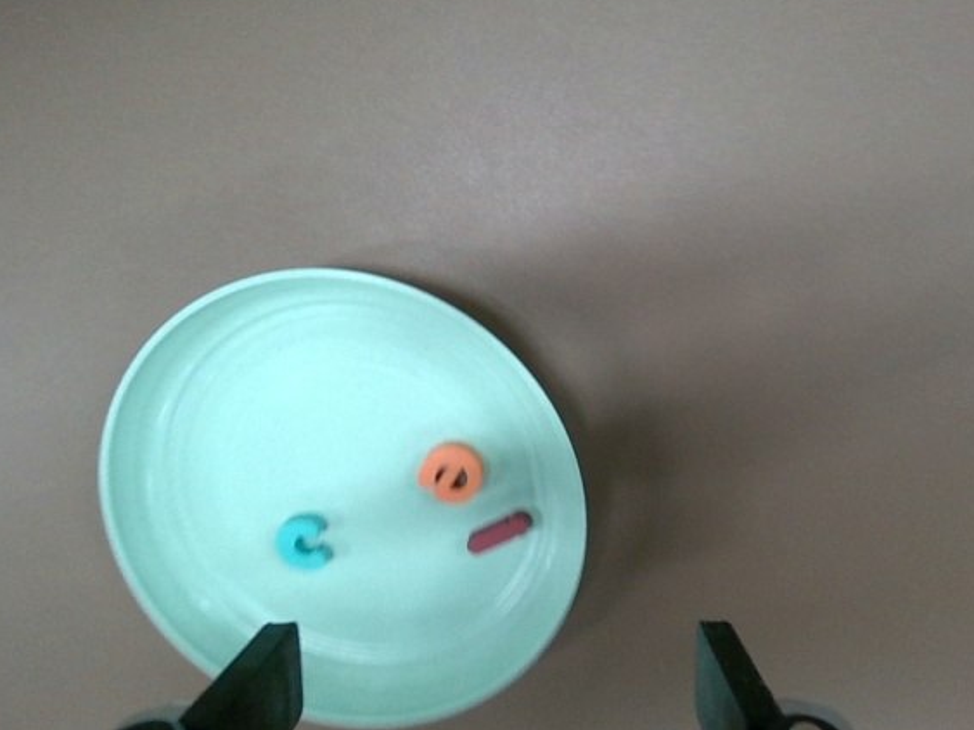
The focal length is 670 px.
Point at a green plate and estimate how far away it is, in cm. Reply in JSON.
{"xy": [244, 410], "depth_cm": 27.9}
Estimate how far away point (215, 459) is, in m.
0.28
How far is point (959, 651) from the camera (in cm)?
29.6
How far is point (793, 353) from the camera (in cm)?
26.9
